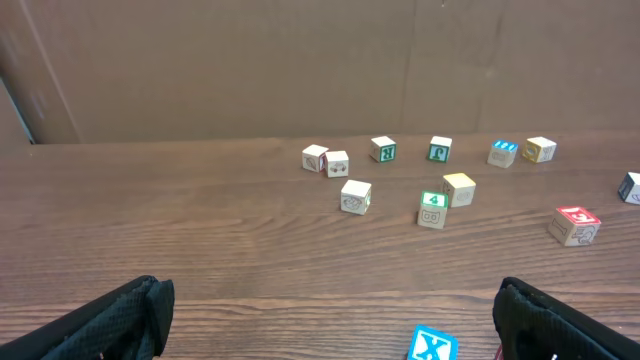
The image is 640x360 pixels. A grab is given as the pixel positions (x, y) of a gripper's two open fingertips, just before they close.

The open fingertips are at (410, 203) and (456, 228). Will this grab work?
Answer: Yes

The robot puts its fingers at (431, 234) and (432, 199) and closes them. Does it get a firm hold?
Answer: Yes

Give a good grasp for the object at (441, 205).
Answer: [[409, 211], [454, 220]]

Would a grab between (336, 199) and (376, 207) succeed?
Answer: Yes

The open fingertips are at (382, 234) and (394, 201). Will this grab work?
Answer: No

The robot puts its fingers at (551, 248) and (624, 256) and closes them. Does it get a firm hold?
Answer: No

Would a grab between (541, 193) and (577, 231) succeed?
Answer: No

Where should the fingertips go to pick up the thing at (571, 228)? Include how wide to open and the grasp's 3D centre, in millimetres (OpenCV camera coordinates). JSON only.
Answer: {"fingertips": [[533, 231], [607, 232]], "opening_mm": 80, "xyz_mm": [275, 56, 355]}

